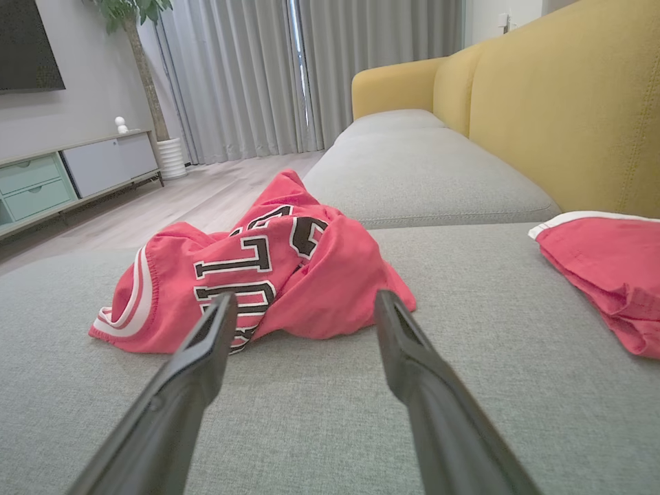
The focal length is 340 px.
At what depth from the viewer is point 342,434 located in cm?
19.1

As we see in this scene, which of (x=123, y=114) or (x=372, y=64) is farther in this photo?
(x=372, y=64)

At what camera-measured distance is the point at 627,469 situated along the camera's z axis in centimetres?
16.2

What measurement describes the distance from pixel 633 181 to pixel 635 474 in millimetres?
527

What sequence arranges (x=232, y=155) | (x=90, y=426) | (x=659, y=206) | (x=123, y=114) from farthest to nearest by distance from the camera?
1. (x=232, y=155)
2. (x=123, y=114)
3. (x=659, y=206)
4. (x=90, y=426)

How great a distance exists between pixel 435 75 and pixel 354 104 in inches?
24.68

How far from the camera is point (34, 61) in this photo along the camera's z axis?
2125 millimetres

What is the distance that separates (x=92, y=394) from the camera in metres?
0.232

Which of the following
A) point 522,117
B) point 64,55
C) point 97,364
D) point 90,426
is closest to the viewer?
point 90,426

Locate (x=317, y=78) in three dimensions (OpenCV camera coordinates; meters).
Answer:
(-0.129, -1.692, 3.528)

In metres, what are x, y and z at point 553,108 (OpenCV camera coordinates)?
(0.451, -0.279, 0.733)

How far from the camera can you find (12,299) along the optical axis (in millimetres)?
394

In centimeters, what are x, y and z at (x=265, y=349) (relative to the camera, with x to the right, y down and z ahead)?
(-5.0, 7.9, 25.4)

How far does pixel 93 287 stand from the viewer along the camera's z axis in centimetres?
38.8

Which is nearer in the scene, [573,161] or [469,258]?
[469,258]

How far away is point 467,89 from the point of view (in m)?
1.538

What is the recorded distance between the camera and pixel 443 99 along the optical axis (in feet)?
7.030

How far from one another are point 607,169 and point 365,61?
330.2cm

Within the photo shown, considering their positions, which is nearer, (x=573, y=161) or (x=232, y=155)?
(x=573, y=161)

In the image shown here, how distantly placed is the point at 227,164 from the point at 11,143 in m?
1.892

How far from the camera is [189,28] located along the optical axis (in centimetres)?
348.0

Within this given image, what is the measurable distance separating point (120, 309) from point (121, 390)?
73 millimetres

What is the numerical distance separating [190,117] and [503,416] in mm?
4296
